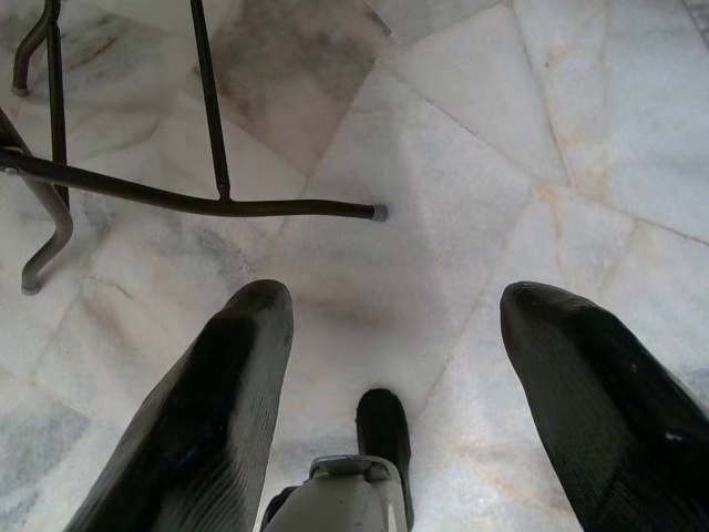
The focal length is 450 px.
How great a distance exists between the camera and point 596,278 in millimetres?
645

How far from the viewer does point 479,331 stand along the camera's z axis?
25.55 inches

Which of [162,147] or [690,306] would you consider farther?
[162,147]

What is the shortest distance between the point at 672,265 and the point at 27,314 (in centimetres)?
105.1

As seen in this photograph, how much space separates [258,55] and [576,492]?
2.897 ft

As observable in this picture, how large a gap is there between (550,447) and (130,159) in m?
0.887

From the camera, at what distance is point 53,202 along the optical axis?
535mm

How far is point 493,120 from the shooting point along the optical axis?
0.716 meters

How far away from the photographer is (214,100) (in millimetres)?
646

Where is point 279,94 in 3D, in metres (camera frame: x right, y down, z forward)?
(-0.134, -0.298, 0.793)

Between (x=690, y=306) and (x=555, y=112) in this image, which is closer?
(x=690, y=306)

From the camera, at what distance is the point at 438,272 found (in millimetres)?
676

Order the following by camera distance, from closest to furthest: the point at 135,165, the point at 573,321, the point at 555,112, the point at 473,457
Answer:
the point at 573,321 → the point at 473,457 → the point at 555,112 → the point at 135,165

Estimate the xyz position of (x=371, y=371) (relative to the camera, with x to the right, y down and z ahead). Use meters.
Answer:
(0.025, 0.164, 0.661)

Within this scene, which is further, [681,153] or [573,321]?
[681,153]

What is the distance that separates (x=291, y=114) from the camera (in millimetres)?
778

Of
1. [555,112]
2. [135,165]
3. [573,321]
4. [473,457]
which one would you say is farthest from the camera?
[135,165]

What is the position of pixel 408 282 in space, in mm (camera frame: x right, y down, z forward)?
(82, 31, 680)

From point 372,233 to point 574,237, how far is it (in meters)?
0.302

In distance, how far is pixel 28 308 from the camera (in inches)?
30.95

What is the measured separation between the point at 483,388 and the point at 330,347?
230mm

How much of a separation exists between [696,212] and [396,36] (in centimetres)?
54.8

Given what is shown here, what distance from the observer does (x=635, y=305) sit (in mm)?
632
